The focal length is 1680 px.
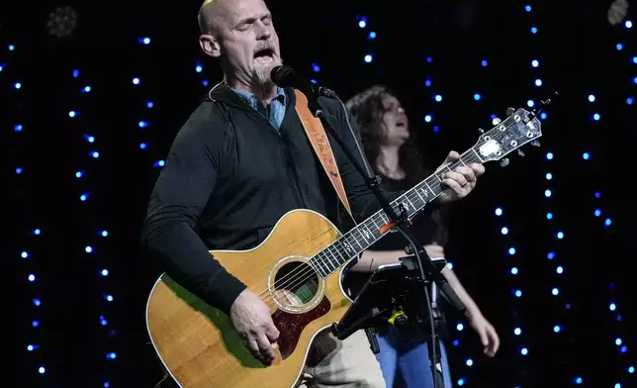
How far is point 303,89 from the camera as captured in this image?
537 centimetres

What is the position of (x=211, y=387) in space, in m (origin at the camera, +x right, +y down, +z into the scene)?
(-0.36, 0.65, 5.63)

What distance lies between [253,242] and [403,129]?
9.42 feet

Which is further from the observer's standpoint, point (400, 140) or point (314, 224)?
point (400, 140)

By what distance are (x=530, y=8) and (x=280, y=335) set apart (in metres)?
4.48

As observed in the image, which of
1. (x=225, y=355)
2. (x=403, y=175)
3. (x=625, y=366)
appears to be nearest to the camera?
(x=225, y=355)

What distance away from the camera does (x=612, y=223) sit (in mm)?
9844

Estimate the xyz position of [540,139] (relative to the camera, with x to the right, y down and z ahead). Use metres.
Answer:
(1.28, -0.32, 9.64)

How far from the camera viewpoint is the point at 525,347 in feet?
32.0

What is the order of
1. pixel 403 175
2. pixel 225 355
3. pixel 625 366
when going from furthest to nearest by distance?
pixel 625 366
pixel 403 175
pixel 225 355

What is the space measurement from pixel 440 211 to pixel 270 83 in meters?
2.79

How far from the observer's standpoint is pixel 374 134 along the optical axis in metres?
8.54

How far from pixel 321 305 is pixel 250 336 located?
1.11 feet

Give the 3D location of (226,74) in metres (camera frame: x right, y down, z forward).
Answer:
(-0.36, -0.46, 6.52)

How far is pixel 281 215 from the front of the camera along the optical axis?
236 inches

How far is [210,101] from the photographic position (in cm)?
632

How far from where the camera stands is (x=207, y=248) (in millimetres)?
5715

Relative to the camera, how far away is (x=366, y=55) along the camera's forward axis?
908cm

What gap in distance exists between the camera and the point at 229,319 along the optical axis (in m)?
5.66

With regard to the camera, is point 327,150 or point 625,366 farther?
point 625,366

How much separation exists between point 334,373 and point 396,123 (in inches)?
116

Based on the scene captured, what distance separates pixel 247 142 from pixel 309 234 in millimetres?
466
